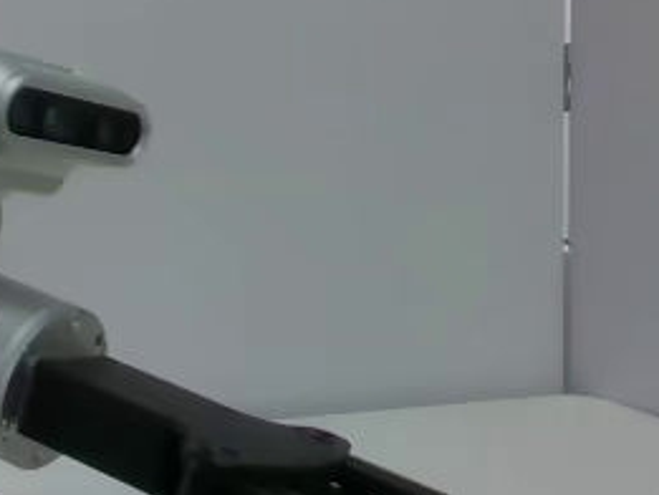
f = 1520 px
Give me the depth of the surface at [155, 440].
48.7cm
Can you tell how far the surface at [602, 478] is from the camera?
82.8cm
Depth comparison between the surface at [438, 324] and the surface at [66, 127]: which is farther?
the surface at [438, 324]
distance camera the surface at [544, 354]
103.1cm
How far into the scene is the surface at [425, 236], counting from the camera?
98.5cm
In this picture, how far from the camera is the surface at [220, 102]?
91.8cm
